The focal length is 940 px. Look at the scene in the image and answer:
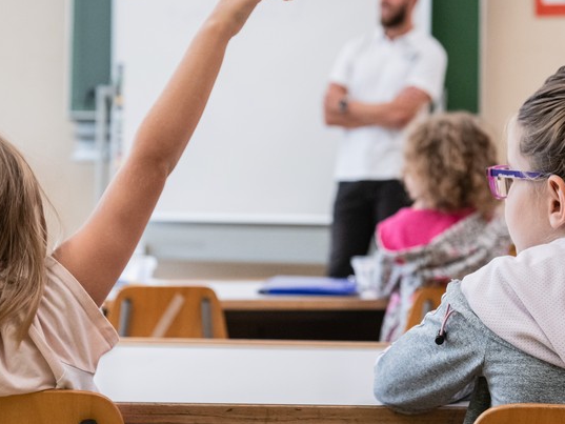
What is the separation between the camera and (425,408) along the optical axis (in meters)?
1.19

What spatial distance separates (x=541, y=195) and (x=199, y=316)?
1184 mm

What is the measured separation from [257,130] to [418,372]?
349 centimetres

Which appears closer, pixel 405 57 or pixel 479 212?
pixel 479 212

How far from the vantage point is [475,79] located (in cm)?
437

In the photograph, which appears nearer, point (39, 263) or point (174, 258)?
point (39, 263)

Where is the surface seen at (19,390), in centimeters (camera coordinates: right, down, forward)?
(-30, 20, 108)

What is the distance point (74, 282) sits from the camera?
4.00 ft

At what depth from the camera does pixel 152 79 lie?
4.58 meters

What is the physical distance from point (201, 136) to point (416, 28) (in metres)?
1.15

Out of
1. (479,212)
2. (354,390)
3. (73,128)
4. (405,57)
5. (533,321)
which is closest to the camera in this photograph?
(533,321)

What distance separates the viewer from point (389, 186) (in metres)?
3.87

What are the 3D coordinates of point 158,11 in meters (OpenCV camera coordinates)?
(-0.60, -0.97, 4.56)

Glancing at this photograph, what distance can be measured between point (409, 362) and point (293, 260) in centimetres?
337

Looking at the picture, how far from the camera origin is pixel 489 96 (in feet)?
15.0

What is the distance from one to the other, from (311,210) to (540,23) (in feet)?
4.68

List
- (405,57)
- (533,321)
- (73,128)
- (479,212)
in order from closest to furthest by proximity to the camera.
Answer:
(533,321) < (479,212) < (405,57) < (73,128)

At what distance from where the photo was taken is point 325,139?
14.8 ft

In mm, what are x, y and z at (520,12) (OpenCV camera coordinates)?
(1149, -966, 4531)

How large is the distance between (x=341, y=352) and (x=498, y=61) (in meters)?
3.20

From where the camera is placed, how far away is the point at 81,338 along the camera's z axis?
3.99 ft

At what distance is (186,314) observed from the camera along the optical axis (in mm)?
2243

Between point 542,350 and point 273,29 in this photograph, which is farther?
point 273,29
